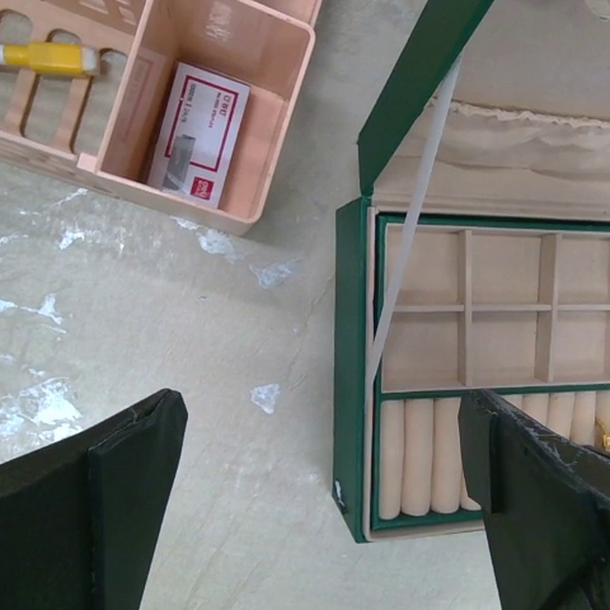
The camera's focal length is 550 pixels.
Robot, how far forward along the tool axis is the tan desk organizer at (70, 127) from your fingertips (centimetres)? Tell me briefly.

Around 17.2 cm forward.

Tell me the sideways offset of the tan desk organizer at (70, 127) relative to the end effector. Answer in centimetres. Tell me briefly.

Close to 13.8 cm left.

Would the gripper still be short of the small red-and-white carton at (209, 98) after advancing 10 cm in the direction it points? True or false?

True.

Quick check: fingertips to the green jewelry box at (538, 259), along the approach axis, how far (centimetres)? Tell me briefly.

13.9 cm forward.

